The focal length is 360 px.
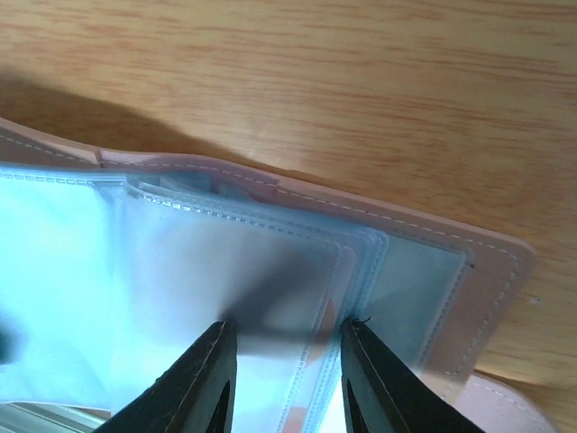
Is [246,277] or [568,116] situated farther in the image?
[246,277]

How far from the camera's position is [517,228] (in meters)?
0.07

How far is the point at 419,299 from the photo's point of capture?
86 mm

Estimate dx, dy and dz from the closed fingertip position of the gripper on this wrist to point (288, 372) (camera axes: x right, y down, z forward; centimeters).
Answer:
(0.0, 1.0, 0.3)

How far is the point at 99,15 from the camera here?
8.0 centimetres

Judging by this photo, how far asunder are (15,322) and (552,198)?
0.472 ft

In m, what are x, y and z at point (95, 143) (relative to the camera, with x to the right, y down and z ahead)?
(-0.052, -0.019, 0.095)

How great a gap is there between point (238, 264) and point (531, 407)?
87 mm

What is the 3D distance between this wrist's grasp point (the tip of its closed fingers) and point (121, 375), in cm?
5.6

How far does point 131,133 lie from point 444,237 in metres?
0.08

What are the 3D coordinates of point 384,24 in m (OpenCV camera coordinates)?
(0.018, -0.035, 0.066)

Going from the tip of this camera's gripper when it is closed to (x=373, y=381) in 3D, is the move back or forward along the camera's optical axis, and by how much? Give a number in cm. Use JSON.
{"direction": "back", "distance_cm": 3.1}

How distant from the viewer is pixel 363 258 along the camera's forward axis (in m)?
0.08

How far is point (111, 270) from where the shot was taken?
0.304ft

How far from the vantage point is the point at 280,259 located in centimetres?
8.4

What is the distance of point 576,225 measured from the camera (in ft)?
0.24

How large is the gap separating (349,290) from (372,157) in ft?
0.11

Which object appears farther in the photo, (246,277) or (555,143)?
(246,277)

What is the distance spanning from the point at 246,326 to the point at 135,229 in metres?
0.04

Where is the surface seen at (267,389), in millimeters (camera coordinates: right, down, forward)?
(-5, 51, 102)

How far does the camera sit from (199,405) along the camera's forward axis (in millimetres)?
62

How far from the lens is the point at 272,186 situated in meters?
0.08

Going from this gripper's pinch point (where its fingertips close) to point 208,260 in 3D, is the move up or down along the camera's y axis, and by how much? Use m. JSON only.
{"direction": "up", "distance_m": 0.023}

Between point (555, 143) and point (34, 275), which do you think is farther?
point (34, 275)

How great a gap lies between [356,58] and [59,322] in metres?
0.11
